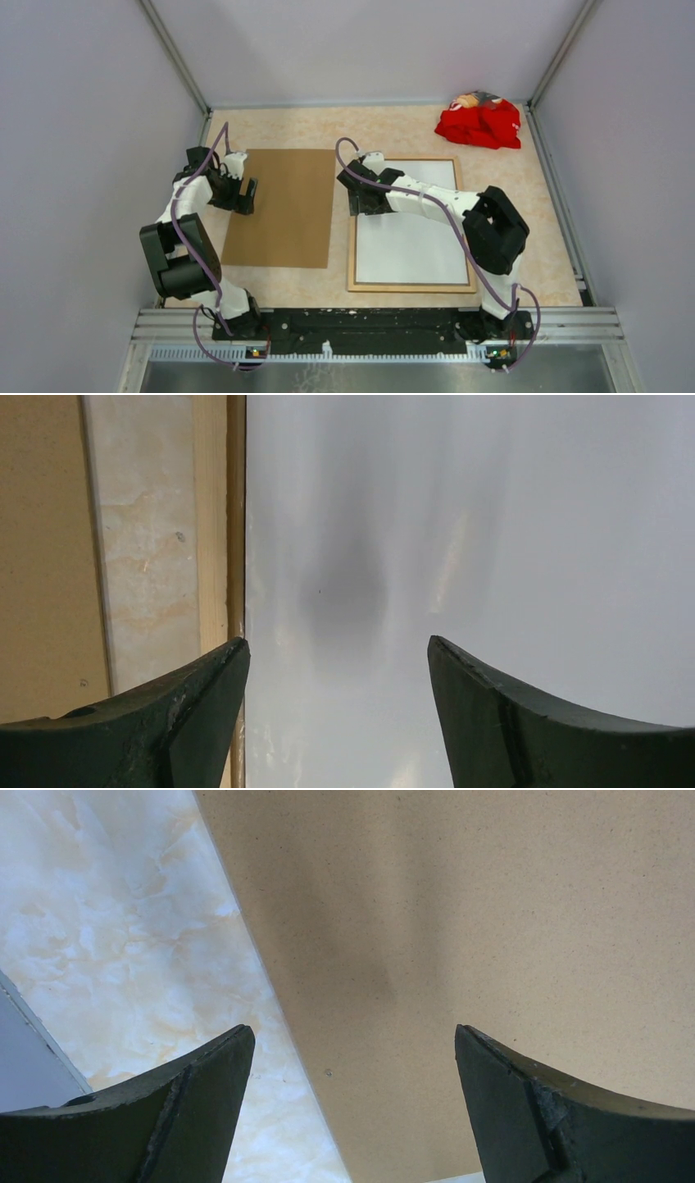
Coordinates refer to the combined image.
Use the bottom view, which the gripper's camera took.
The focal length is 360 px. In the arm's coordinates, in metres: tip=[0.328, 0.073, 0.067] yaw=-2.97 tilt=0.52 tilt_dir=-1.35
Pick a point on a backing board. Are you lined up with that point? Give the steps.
Backing board: at (492, 912)
Where the gripper would land: (356, 990)
Offset right in the picture ≈ 0.069 m
Offset up in the picture ≈ 0.044 m
Picture right, in the arm's axes = (cos(yaw), sin(yaw)) = (cos(-2.97), sin(-2.97)) = (-0.985, -0.171)
Picture up, in the arm's axes = (-sin(yaw), cos(yaw)) = (0.171, -0.985)
Move = offset right × picture right + offset up × picture up = 0.069 × (-0.985, -0.171) + 0.044 × (0.171, -0.985) = (-0.060, -0.055) m
New position = tip + move = (0.328, 0.073) + (-0.060, -0.055) = (0.268, 0.018) m
Distance to move = √((-0.060)² + (-0.055)²) = 0.081 m
Lined up (within 0.02 m)? 0.081 ≥ 0.02, so no
